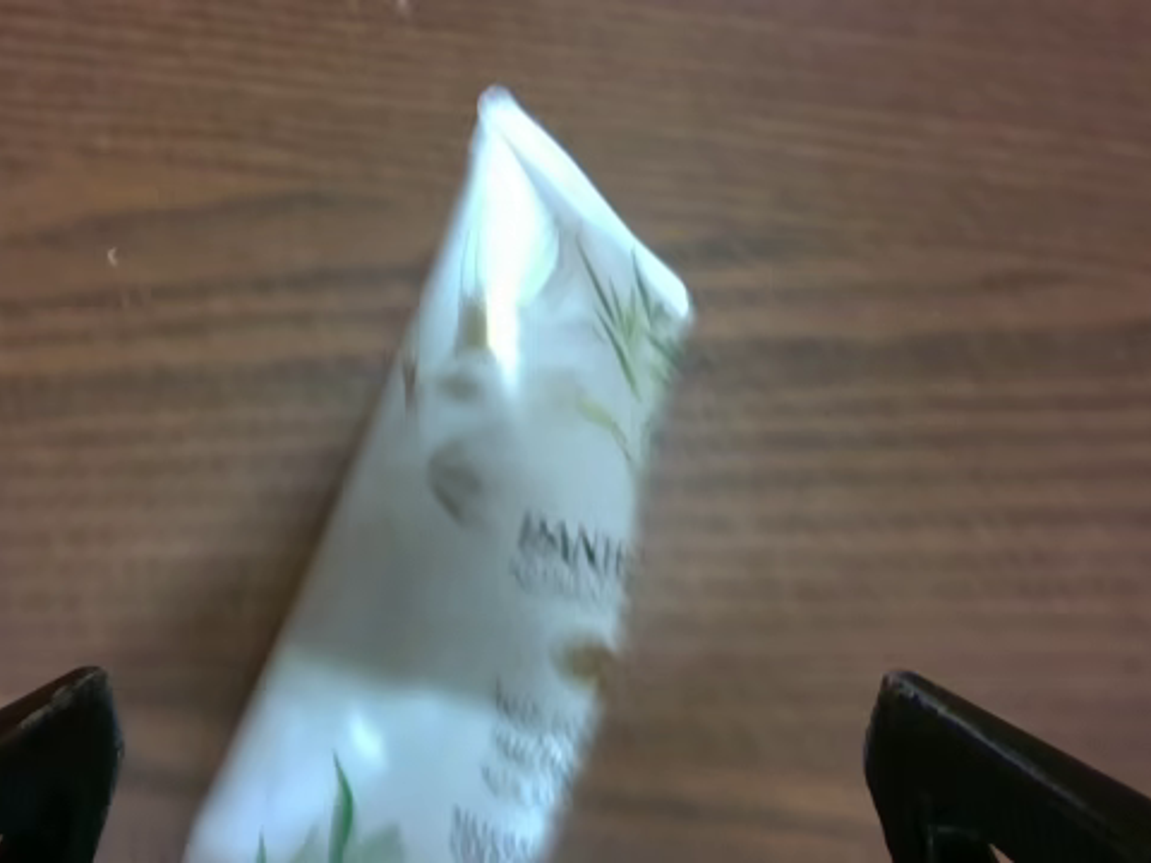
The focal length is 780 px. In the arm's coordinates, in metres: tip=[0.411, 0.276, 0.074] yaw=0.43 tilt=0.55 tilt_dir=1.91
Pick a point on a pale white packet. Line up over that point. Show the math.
Pale white packet: at (408, 751)
Spot straight below the gripper: (472, 635)
Offset right in the image ≈ -0.013 m
Offset up in the image ≈ -0.023 m
Image right, in the arm's axes = (cos(yaw), sin(yaw)) = (cos(0.43), sin(0.43)) = (0.909, 0.417)
Image up, in the arm's axes = (-sin(yaw), cos(yaw)) = (-0.417, 0.909)
Move = offset right · image right + offset up · image up = -0.013 · (0.909, 0.417) + (-0.023) · (-0.417, 0.909) = (-0.002, -0.026) m
Goal = tip + move = (0.411, 0.276) + (-0.002, -0.026) = (0.409, 0.250) m
Distance to move = √((-0.002)² + (-0.026)²) = 0.026 m
Lined up before the move (within 0.02 m)? 0.026 ≥ 0.02, so no
